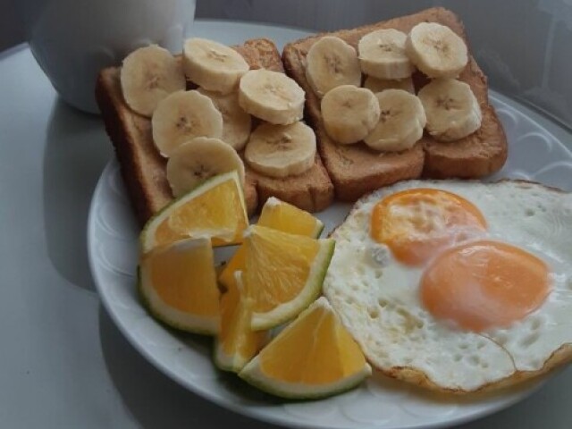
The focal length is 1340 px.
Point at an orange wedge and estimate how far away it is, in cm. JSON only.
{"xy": [309, 357], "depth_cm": 50.1}
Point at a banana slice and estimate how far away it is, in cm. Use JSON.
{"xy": [200, 164], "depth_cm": 58.2}
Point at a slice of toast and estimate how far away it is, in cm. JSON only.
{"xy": [153, 164], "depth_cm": 59.8}
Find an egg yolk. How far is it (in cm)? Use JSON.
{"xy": [484, 285], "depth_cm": 55.0}
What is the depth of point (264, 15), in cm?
79.6
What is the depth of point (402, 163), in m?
0.61
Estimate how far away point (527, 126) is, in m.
0.64
